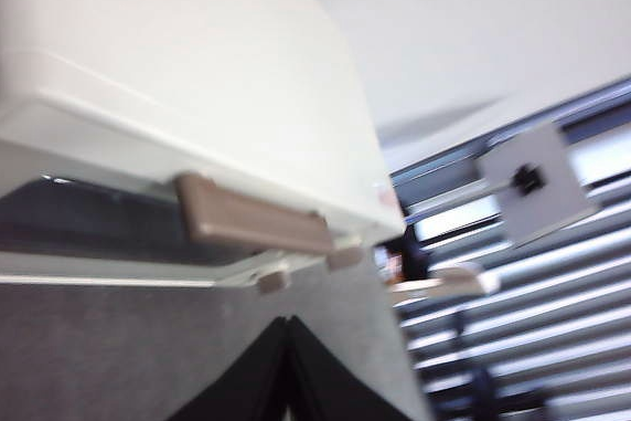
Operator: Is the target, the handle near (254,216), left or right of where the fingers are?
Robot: Left, that's it.
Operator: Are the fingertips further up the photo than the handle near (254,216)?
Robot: No.
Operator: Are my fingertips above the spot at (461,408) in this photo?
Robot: Yes.
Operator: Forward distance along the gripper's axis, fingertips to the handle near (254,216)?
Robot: 0.125 m along the approach axis.
